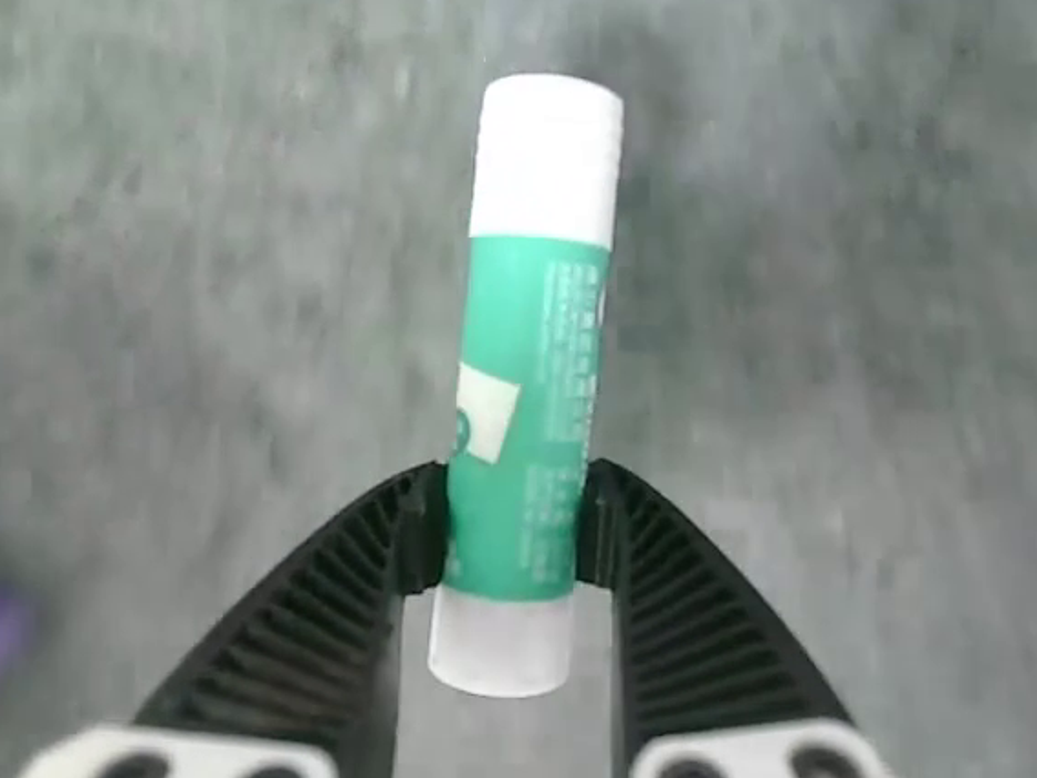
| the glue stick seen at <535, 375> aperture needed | 0.8 in. |
